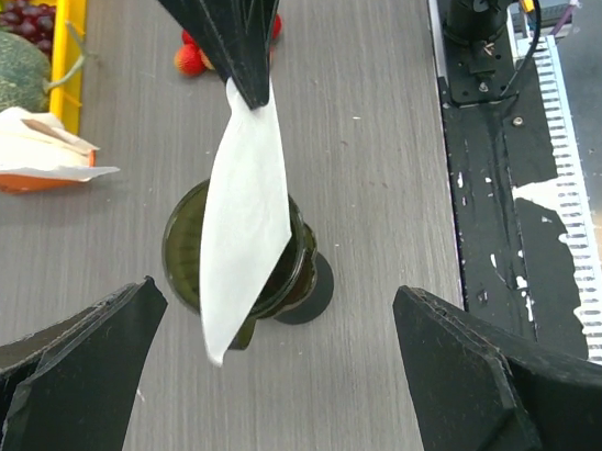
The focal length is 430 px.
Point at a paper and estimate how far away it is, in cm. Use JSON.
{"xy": [246, 232], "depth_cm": 21.3}
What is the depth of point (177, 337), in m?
0.514
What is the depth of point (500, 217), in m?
0.454
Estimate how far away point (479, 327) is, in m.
0.101
